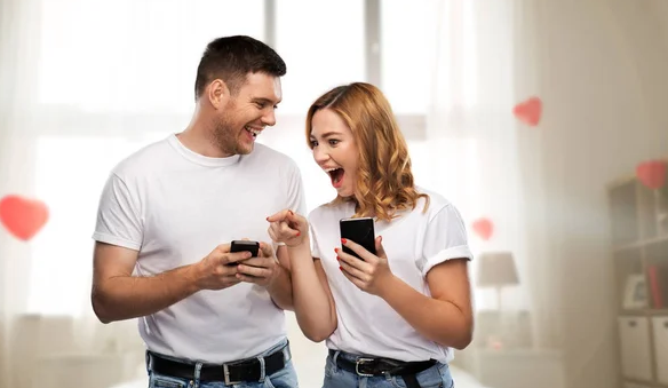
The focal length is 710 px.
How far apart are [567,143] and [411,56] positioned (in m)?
0.86

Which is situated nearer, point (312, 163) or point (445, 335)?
point (445, 335)

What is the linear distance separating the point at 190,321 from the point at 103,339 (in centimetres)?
176

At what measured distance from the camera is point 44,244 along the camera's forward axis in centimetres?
324

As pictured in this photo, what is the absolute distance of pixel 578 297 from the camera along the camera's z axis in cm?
336

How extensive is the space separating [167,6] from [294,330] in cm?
163

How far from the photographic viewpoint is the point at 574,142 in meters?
3.44

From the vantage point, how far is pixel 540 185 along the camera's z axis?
3.42 metres

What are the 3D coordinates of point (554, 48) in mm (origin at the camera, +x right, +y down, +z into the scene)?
(1074, -708, 3486)

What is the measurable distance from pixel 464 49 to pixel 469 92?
212 mm

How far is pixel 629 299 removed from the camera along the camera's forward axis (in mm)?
3361

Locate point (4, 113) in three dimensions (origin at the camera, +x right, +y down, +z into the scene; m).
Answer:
(-1.52, -0.37, 3.30)

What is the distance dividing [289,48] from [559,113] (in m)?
1.34

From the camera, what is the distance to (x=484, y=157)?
3.40 meters

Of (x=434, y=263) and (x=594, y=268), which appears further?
(x=594, y=268)

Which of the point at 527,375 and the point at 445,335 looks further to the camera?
the point at 527,375

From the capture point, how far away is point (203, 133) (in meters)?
1.70

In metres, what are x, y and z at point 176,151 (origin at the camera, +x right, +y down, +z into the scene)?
(-0.37, -0.10, 1.67)

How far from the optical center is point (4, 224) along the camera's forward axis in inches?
128

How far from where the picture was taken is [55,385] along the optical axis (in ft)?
10.3

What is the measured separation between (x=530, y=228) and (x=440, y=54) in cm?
93
